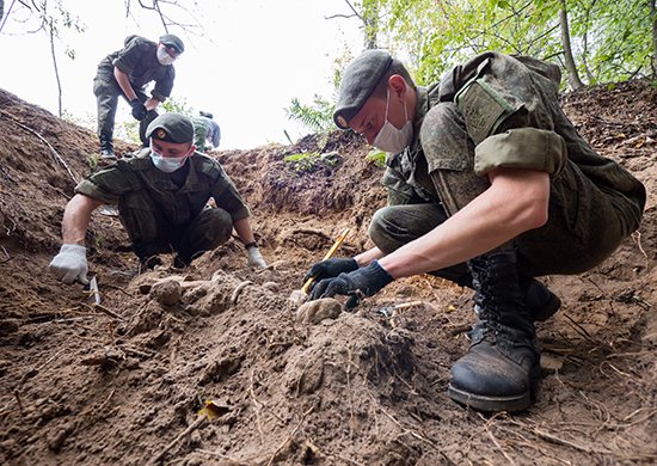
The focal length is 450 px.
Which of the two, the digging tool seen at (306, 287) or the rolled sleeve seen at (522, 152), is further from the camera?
The digging tool

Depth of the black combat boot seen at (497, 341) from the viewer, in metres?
0.948m

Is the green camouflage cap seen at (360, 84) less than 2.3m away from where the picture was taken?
Yes

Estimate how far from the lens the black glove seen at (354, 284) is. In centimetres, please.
93.1cm

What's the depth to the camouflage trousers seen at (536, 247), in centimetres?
102.5cm

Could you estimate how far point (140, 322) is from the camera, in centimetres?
106.2cm

